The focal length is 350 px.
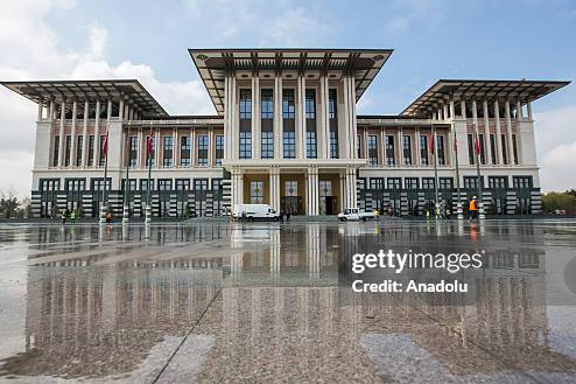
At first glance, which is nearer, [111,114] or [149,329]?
[149,329]

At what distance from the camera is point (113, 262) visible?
5.42 metres

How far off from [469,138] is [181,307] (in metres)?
57.2

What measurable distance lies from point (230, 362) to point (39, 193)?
57.7 metres

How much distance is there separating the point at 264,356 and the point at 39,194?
57.7m

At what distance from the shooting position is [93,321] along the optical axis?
2341 millimetres

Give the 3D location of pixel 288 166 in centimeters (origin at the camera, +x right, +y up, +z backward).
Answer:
(2, 316, -4331)

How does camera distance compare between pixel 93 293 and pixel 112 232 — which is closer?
pixel 93 293

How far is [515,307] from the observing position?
2.67 metres

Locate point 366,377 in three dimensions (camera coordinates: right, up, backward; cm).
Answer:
(33, -78, -151)

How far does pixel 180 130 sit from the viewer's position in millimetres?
52458

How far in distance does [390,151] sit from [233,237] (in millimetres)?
45065

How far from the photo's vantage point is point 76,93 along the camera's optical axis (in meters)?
49.1

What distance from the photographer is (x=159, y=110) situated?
59623 mm

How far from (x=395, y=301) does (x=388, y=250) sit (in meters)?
4.22

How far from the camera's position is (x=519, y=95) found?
174ft

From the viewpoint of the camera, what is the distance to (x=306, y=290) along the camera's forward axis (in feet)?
10.8

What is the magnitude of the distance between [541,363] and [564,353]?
226mm

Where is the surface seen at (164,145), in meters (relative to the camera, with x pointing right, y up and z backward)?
(-18.37, 6.98, -52.12)

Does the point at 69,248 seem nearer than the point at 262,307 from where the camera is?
No

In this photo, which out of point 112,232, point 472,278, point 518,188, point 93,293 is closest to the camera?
point 93,293

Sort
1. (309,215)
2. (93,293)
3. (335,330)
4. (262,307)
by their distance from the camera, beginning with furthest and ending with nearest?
(309,215) → (93,293) → (262,307) → (335,330)

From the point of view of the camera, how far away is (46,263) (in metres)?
5.33
